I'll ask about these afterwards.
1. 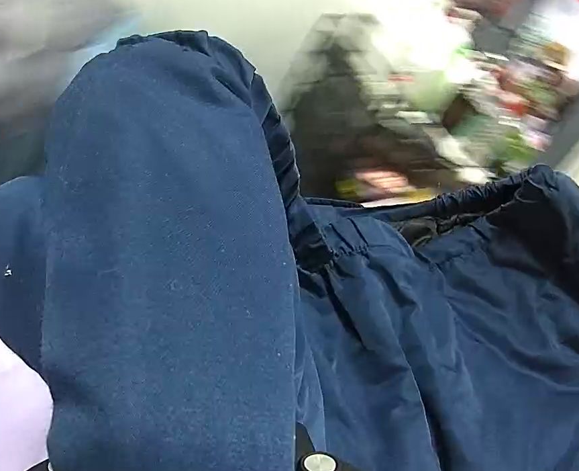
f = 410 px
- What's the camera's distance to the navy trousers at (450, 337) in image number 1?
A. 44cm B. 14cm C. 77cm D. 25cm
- D
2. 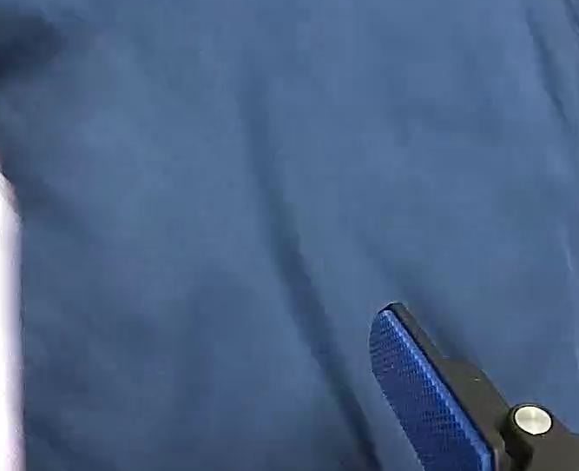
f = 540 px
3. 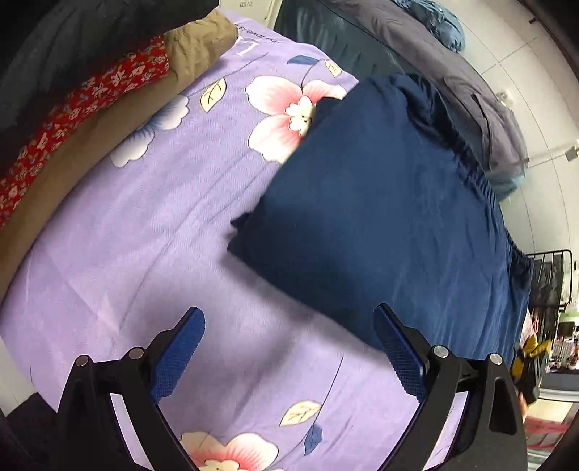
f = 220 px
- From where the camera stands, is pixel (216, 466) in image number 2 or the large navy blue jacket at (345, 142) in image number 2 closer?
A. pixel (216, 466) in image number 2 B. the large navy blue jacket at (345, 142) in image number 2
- A
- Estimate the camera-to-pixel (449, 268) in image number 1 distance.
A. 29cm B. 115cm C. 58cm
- A
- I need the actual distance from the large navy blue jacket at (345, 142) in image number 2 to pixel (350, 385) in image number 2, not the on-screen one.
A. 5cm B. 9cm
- B
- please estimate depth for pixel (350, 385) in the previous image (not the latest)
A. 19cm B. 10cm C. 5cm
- A
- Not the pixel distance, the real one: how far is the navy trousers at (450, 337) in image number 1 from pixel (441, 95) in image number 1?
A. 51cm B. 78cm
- B
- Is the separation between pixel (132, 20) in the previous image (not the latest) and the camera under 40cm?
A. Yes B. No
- A
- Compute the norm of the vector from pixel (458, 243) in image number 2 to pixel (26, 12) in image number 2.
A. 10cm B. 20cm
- B
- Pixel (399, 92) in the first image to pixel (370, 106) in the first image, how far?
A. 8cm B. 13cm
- B
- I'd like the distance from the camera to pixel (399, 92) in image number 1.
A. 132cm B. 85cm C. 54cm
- B
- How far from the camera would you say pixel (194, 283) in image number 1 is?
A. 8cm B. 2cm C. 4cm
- A
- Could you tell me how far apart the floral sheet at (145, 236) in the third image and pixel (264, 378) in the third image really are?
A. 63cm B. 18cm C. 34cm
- B
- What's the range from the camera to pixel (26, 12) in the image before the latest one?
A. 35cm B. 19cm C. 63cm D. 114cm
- B
